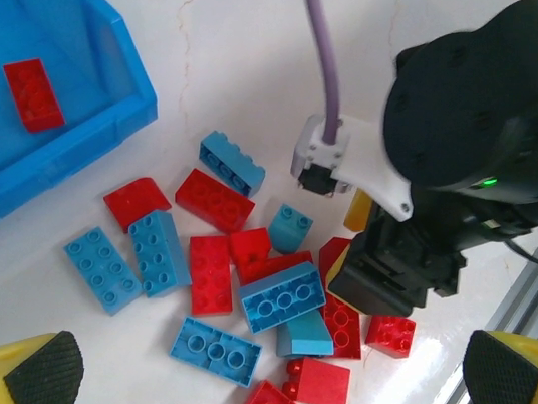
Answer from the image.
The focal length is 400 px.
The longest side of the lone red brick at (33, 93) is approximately 2.6 inches.
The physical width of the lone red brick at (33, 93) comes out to 1.3 inches.
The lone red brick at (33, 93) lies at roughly 13.6 inches from the camera.
